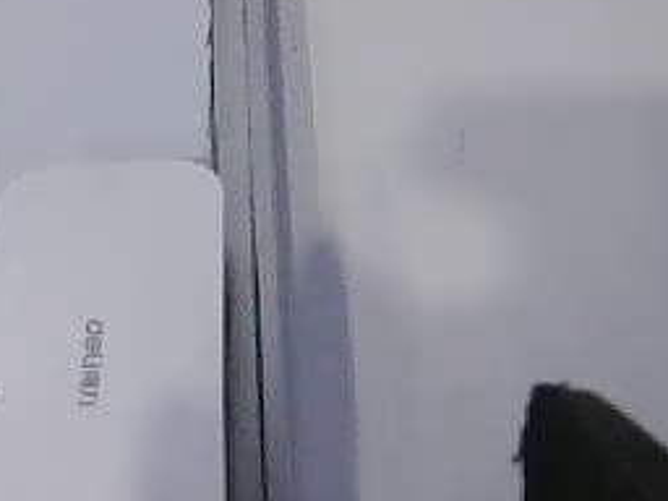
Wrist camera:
Along the camera's viewing axis, the point at (11,403) is 11.6 in out.
Straight-line distance, the point at (283,455) to the point at (87,97): 5.1 in.
The distance from the camera to the point at (283,455) is 12.4 in.
Looking through the camera, the point at (71,379) is about 11.7 in away.
The vector from the point at (481,155) to the point at (371,58) has a length of 1.9 in.
